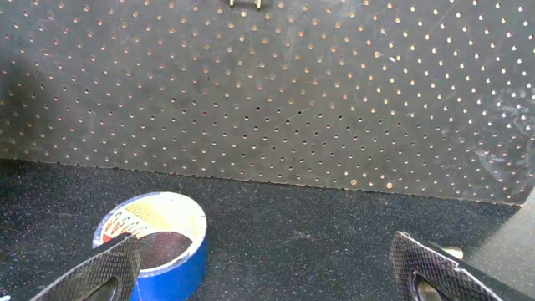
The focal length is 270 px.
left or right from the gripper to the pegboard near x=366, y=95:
right
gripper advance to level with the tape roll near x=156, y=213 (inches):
5.4
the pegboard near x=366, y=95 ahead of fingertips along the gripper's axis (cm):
25.0
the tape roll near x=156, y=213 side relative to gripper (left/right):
left
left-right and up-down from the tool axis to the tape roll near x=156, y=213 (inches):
left by 4.4; down by 4.3
